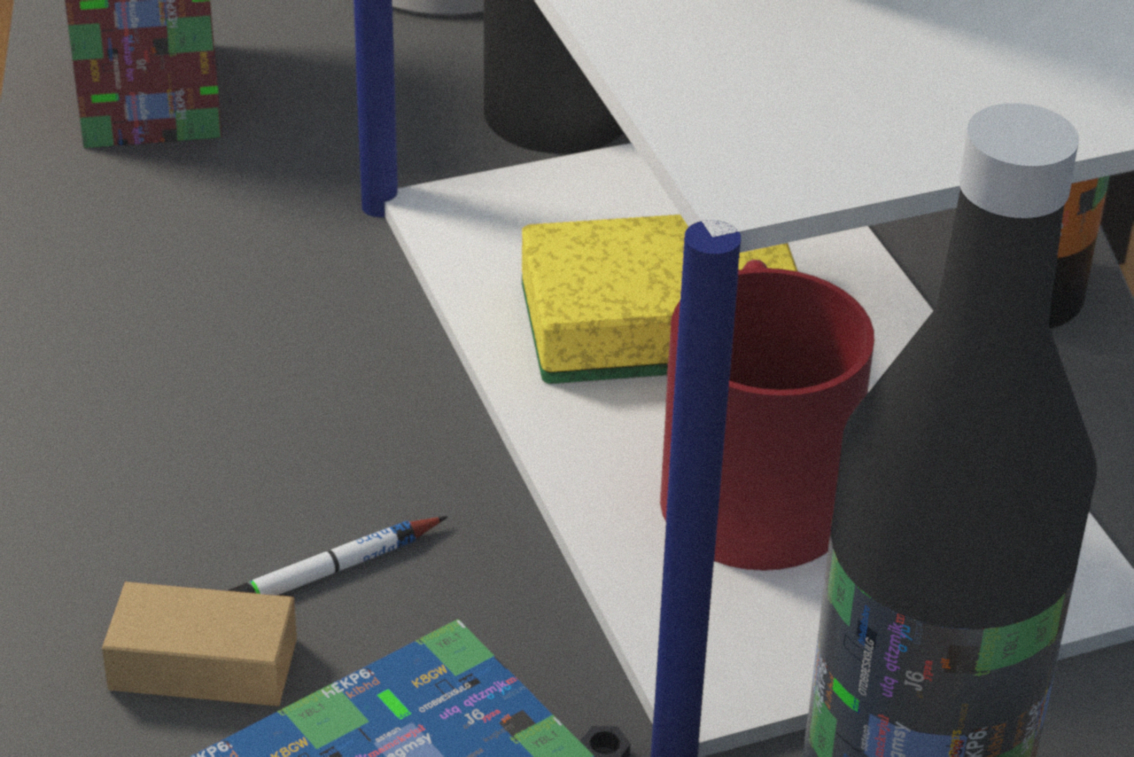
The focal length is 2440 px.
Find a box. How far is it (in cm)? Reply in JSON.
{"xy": [200, 643], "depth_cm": 88.9}
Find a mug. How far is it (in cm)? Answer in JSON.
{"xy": [782, 425], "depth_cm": 89.9}
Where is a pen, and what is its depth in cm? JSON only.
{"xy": [338, 558], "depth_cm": 94.7}
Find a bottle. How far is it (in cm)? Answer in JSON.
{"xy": [962, 486], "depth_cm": 69.9}
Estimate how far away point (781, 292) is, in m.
0.951
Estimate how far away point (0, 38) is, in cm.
268.7
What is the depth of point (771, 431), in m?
0.900
